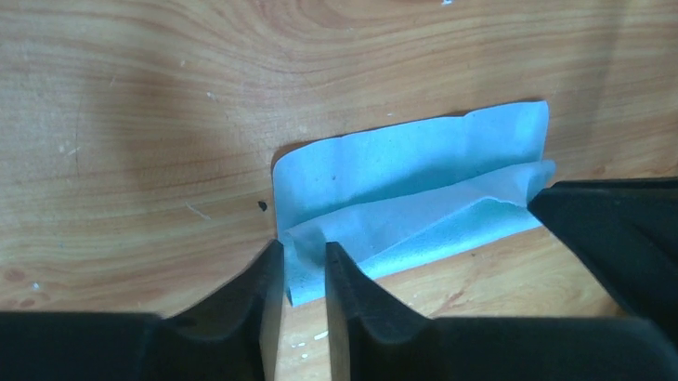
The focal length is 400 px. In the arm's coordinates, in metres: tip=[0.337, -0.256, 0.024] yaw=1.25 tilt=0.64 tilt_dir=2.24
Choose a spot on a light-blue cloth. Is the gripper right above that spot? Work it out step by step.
Light-blue cloth: at (412, 190)
Going straight down, the gripper lands at: (297, 239)
Error right in the image ≈ 0.055 m
Error up in the image ≈ 0.013 m
Image right, in the arm's axes = (cos(yaw), sin(yaw)) = (cos(1.25), sin(1.25)) = (0.315, 0.949)
Image up, in the arm's axes = (-sin(yaw), cos(yaw)) = (-0.949, 0.315)
Move = error right × image right + error up × image up = 0.055 × (0.315, 0.949) + 0.013 × (-0.949, 0.315) = (0.005, 0.056) m
Target = tip + move = (0.337, -0.256) + (0.005, 0.056) = (0.342, -0.200) m
Distance to move = √(0.005² + 0.056²) = 0.056 m
Lined up (within 0.02 m)? 0.056 ≥ 0.02, so no
